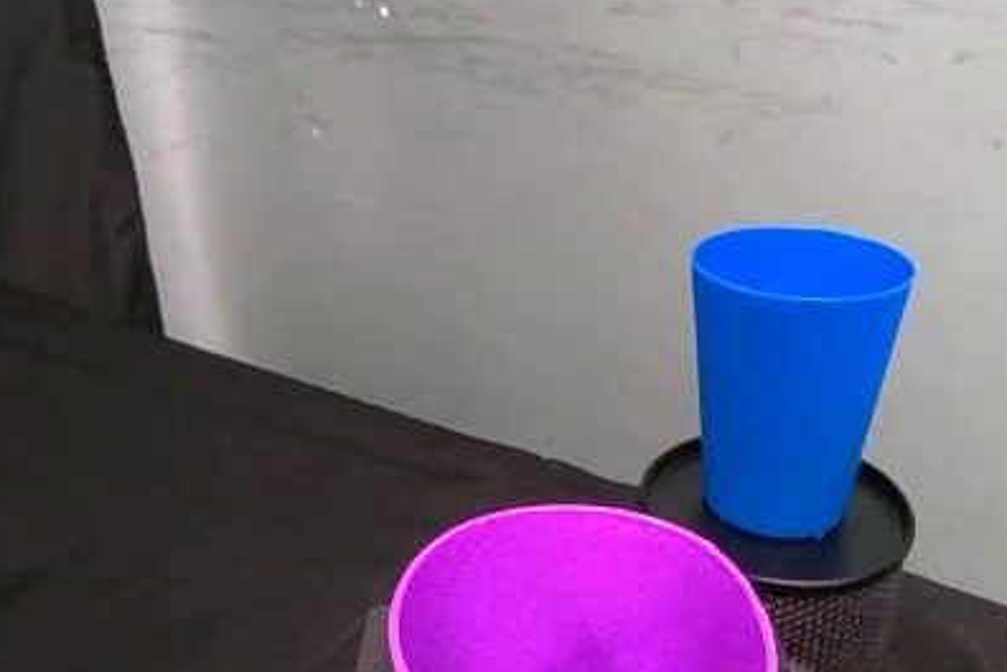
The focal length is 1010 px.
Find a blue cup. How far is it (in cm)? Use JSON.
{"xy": [797, 306], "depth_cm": 26.5}
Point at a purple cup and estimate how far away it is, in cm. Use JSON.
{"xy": [583, 655], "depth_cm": 16.0}
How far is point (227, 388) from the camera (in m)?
0.600
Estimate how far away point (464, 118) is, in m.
0.836
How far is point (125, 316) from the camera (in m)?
0.979
